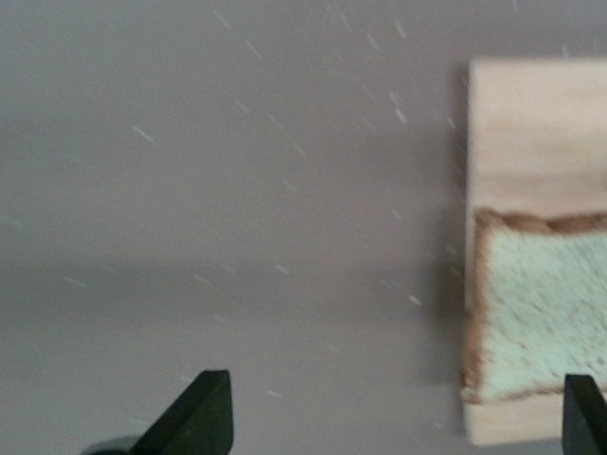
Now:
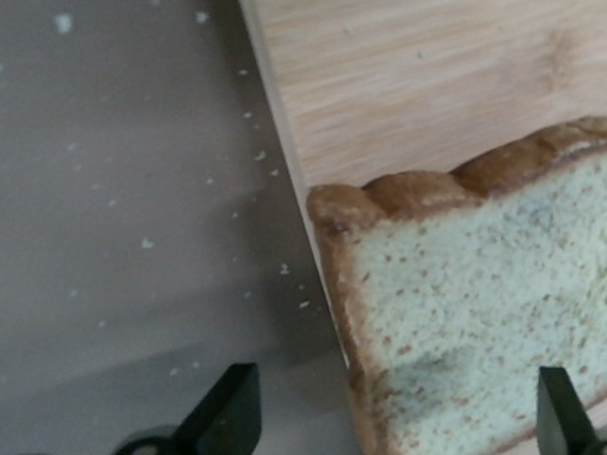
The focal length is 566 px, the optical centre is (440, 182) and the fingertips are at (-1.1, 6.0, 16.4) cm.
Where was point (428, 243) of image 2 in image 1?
[523, 246]
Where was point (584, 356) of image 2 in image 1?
[602, 352]
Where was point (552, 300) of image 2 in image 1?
[586, 305]
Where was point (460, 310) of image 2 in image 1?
[533, 290]
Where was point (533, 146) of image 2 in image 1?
[592, 216]
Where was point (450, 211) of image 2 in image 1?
[537, 232]
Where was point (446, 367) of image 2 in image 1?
[518, 320]
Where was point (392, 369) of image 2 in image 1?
[490, 308]
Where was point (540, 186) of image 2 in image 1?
[588, 236]
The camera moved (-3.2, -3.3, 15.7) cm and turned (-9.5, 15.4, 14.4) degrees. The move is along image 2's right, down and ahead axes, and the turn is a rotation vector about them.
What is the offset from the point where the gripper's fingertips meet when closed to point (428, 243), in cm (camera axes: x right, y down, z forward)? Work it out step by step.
In image 1: (523, 246)
Lens distortion: small
Corrected for the turn = (523, 246) rotated by (9.5, -15.4, -14.4) degrees = (373, 149)
Disparity in y = 149 - 243 = -94 px
Pixels from centre = 149 - 182 = -33 px
Depth = (focal length * move down - pixels from centre * move ahead) / disparity = (566 * (-3.3) - (-33) * 15.7) / (-94) = (-1867.8 - (-518.1)) / (-94) = -1349.7 / (-94) = 14.4 cm
Right of the camera = (x - centre x) * depth / focal length = (428 - 440) * 14.4 / 566 = -0.3 cm
Down from the camera = (y - centre y) * depth / focal length = (243 - 182) * 14.4 / 566 = 1.6 cm
Offset = (right, down, depth) - fingertips = (-0.3, 1.6, 14.4) - (-1.1, 6.0, 16.4) = (0.8, -4.4, -2.0) cm
Between the fingers? no
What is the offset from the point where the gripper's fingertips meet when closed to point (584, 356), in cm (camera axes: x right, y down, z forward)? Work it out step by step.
In image 1: (602, 352)
Lens distortion: small
Corrected for the turn = (602, 352) rotated by (9.5, -15.4, -14.4) degrees = (467, 225)
Disparity in y = 225 - 356 = -131 px
Pixels from centre = 225 - 182 = 43 px
Depth = (focal length * move down - pixels from centre * move ahead) / disparity = (566 * (-3.3) - 43 * 15.7) / (-131) = (-1867.8 - 675.1) / (-131) = -2542.9 / (-131) = 19.4 cm
Right of the camera = (x - centre x) * depth / focal length = (584 - 440) * 19.4 / 566 = 4.9 cm
Down from the camera = (y - centre y) * depth / focal length = (356 - 182) * 19.4 / 566 = 6.0 cm
Offset = (right, down, depth) - fingertips = (4.9, 6.0, 19.4) - (-1.1, 6.0, 16.4) = (6.0, 0.0, 3.0) cm
Between the fingers? no
